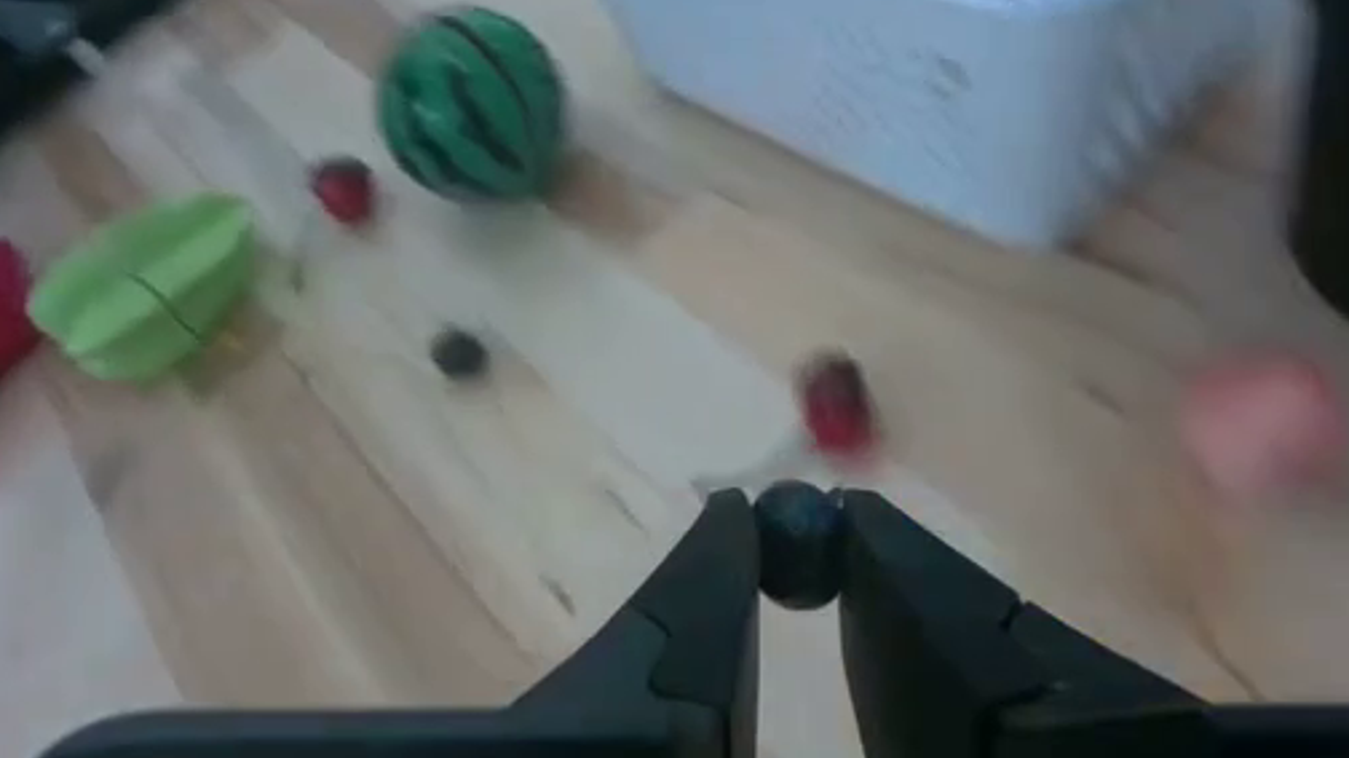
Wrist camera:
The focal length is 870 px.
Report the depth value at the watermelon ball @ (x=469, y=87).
around 26.6 centimetres
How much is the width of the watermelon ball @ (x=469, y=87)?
around 5.8 centimetres
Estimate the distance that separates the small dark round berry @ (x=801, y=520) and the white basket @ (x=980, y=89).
around 14.3 centimetres
